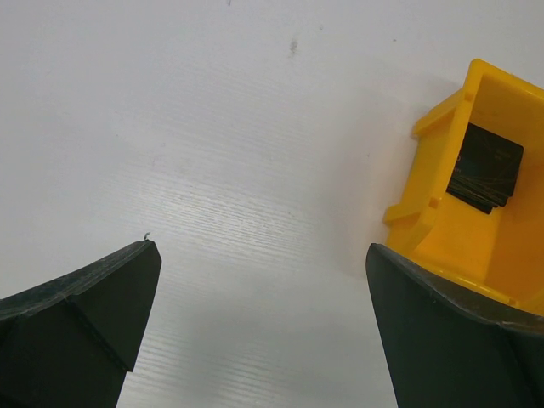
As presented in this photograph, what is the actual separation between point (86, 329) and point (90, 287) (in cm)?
1.0

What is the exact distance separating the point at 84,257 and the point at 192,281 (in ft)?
0.292

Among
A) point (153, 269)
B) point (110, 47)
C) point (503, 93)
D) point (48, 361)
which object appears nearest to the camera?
point (48, 361)

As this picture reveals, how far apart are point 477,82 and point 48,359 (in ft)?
1.015

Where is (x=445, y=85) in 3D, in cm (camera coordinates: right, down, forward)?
(17.4, -11.8, 36.7)

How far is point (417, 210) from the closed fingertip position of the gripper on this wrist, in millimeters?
161

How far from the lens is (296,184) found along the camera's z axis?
33.0 cm

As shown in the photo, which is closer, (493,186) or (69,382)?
(69,382)

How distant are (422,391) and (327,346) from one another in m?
0.230

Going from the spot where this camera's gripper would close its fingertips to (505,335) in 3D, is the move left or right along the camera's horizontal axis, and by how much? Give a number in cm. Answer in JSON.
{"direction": "right", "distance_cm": 4.2}

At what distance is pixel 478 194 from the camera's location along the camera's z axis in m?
0.335

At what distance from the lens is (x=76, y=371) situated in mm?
89

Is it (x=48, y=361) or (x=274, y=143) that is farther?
(x=274, y=143)

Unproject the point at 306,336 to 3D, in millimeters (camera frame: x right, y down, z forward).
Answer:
(29, 111, 308)

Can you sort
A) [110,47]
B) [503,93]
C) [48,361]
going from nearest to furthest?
[48,361]
[503,93]
[110,47]

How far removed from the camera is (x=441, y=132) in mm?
296

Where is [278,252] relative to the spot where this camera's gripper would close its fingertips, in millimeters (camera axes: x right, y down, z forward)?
(10, 24, 168)

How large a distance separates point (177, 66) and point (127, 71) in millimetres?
44

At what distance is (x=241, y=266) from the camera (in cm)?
31.1

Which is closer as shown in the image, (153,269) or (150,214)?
(153,269)

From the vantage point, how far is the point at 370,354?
1.023 ft

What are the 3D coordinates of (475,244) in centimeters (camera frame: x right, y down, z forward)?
(18.8, 3.7, 33.7)

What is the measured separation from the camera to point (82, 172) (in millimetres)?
309

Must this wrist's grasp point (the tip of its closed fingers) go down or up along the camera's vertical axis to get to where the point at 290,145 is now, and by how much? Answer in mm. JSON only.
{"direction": "up", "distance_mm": 71}

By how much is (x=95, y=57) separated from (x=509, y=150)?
387 millimetres

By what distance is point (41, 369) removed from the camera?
0.076 meters

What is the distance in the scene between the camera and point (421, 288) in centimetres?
9.3
